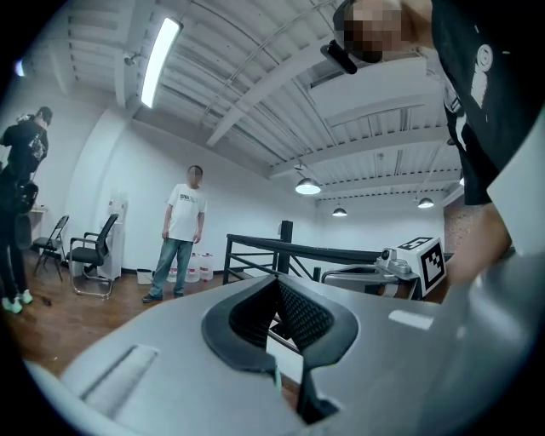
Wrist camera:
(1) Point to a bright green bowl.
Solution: I'd need a view that shows the bright green bowl, and this one doesn't.
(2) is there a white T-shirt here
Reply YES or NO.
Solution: YES
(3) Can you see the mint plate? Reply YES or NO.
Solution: NO
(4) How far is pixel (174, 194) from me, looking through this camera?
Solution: 1.24m
